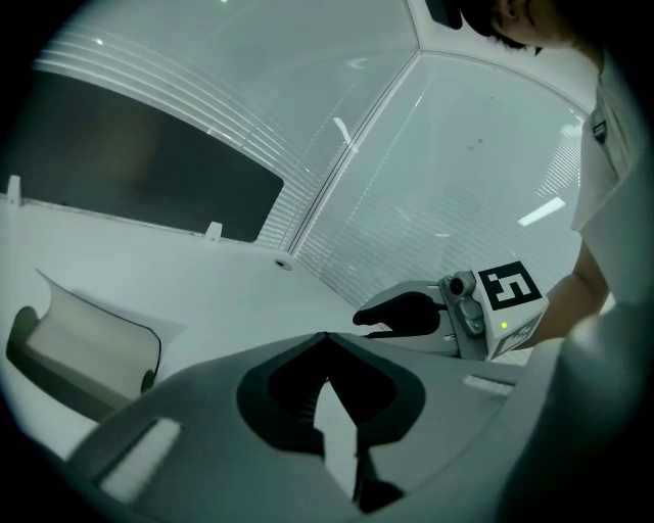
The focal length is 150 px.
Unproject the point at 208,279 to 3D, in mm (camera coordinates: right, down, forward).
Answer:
(-227, 39, 252)

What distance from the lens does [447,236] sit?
43.0cm

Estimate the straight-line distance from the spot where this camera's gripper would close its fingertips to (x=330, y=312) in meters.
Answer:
0.308

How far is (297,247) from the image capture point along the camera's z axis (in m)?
0.709

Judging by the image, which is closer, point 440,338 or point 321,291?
point 440,338

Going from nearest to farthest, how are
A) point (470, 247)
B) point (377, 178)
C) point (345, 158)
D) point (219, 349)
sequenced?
1. point (219, 349)
2. point (470, 247)
3. point (377, 178)
4. point (345, 158)

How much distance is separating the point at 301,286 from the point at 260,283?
14.0 cm

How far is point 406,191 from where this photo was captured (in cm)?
50.0

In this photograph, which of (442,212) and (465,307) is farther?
(442,212)

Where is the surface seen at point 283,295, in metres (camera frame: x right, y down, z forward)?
(-0.105, 0.088, 0.358)

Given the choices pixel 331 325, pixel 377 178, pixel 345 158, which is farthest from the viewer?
pixel 345 158

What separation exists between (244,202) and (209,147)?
174 millimetres

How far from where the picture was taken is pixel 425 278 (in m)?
0.461

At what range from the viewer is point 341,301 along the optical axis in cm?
50.9

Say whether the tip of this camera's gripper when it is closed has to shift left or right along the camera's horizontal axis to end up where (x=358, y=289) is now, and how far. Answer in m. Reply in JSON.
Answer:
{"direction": "right", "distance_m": 0.108}

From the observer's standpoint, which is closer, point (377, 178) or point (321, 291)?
point (321, 291)

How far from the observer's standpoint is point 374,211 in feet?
1.826

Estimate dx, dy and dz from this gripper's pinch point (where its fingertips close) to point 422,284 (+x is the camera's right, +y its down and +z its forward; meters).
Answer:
(0.113, -0.021, 0.067)

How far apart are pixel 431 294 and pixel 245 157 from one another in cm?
48.2

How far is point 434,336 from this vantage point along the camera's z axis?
131 mm

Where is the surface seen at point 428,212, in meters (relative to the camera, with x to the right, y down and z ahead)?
(0.346, -0.159, 0.461)

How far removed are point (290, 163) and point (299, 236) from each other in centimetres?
31.3

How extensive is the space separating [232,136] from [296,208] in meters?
0.353

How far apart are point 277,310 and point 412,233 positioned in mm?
478

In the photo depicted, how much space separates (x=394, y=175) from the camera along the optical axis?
52.2 cm

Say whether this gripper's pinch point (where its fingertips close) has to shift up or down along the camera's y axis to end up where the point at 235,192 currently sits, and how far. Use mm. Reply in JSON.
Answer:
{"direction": "up", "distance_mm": 234}

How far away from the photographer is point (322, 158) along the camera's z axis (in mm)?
554
